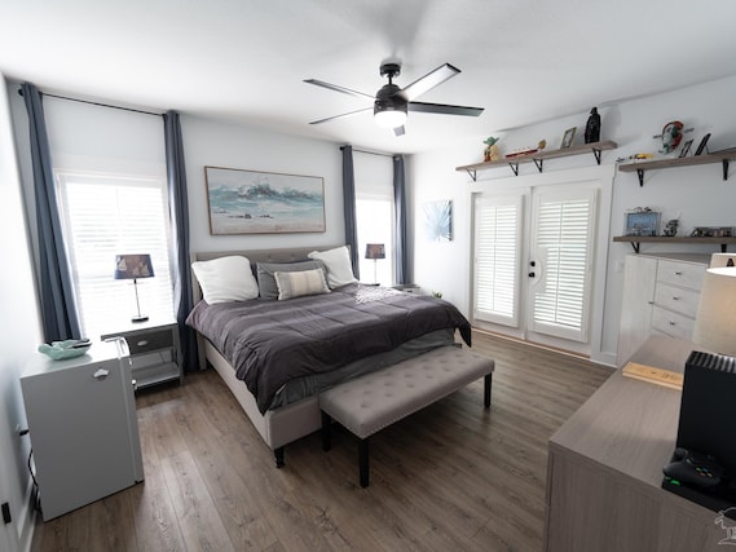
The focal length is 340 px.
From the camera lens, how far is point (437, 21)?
1.92m

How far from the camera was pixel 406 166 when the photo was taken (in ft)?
18.0

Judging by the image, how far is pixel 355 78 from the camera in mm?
2644

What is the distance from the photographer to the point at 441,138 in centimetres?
449

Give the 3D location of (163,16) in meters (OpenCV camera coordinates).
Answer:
(-1.12, -1.43, 1.88)

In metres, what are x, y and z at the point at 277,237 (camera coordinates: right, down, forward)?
(-1.13, -0.49, 4.26)

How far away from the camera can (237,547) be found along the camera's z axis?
64.2 inches

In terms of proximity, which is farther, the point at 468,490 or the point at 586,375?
the point at 586,375

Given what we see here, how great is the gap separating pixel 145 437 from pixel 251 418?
31.6 inches

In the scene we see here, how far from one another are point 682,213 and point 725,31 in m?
1.48

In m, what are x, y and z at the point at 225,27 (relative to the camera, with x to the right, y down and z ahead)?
(-0.83, -1.46, 2.00)

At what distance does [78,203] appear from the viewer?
3.08 m

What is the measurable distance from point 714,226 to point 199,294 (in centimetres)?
481

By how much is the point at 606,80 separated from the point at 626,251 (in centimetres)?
161

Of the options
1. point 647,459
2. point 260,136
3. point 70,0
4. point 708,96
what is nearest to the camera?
point 647,459

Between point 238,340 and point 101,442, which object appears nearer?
point 101,442

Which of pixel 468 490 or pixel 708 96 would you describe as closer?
pixel 468 490

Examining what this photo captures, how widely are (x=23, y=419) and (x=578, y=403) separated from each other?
12.7 ft

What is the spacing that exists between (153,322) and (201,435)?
1285 mm

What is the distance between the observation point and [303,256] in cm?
433

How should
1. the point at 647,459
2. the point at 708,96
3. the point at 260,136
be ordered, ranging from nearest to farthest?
the point at 647,459
the point at 708,96
the point at 260,136

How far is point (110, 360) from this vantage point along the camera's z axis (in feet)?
6.29

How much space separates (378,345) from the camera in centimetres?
250
